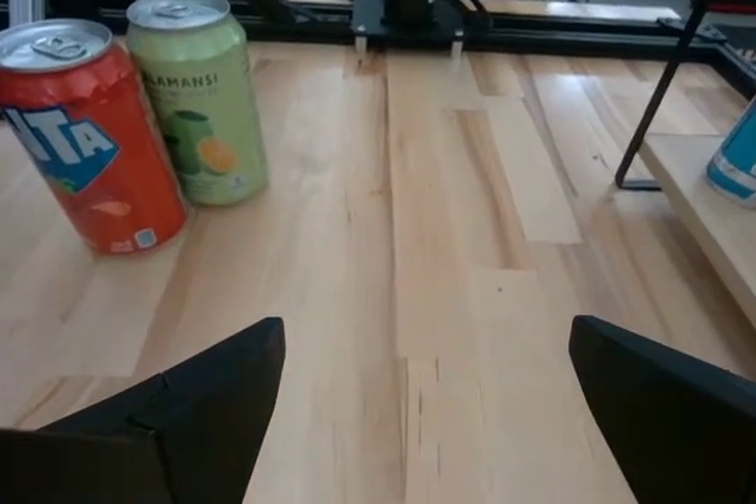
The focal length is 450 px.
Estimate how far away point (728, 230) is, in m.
0.269
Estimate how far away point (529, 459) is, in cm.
21.7
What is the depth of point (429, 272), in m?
0.294
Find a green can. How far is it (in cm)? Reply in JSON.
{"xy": [186, 39], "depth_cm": 23.8}
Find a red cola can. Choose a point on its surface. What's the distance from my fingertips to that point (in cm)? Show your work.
Where the fingertips would meet: pixel (434, 332), depth ~ 10.9 cm
Red cola can: pixel (65, 84), depth ~ 20.7 cm
Forward = object depth - fingertip depth = 20.7 - 10.9 = 9.8 cm
Right of the fingertips ~ -16.1 cm
Down from the fingertips ~ -9.7 cm
Straight-line distance = sqrt(forward**2 + right**2 + down**2) = sqrt(9.8**2 + (-16.1)**2 + (-9.7)**2) = 21.2 cm
